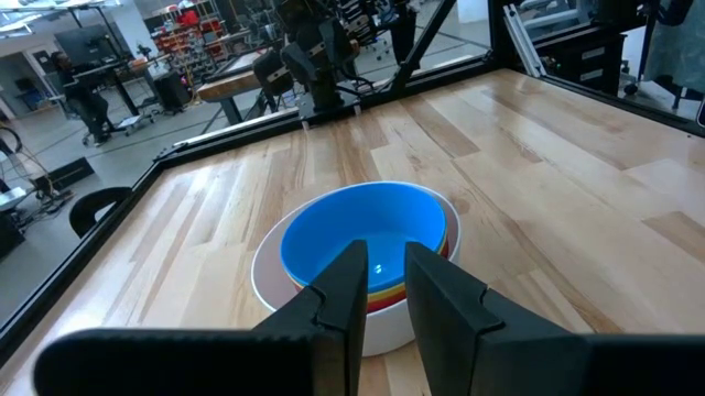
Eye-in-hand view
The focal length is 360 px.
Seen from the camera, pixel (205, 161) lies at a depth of 702mm.
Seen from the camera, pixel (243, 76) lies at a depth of 979mm.
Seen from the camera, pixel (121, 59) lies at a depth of 3415mm.
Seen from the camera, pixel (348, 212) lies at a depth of 320mm.
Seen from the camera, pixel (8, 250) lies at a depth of 2531mm.
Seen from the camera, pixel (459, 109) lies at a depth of 577mm.
